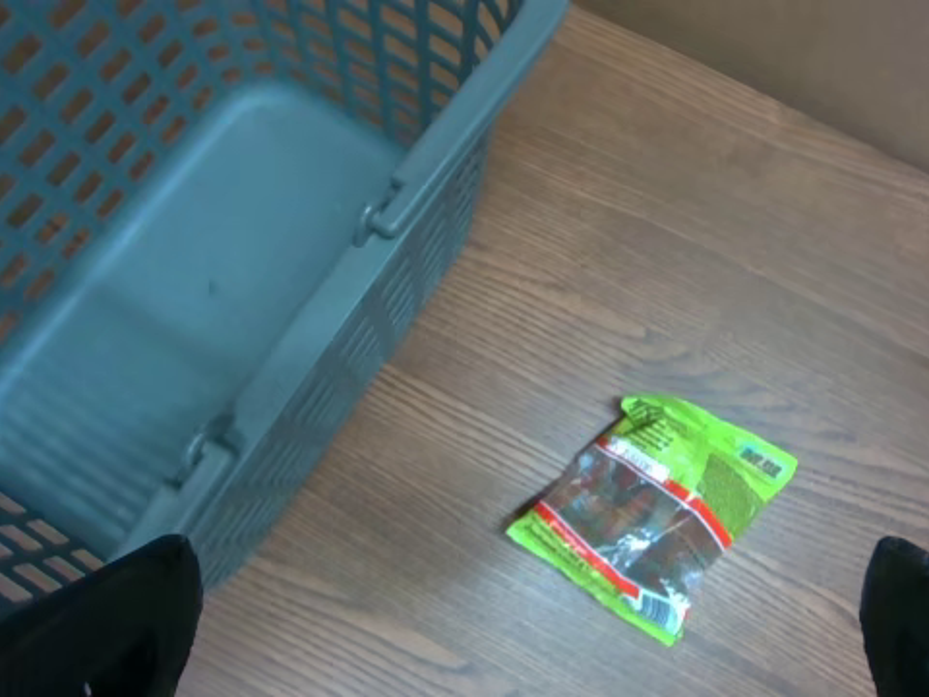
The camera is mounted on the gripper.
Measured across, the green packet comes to 4.7 in.
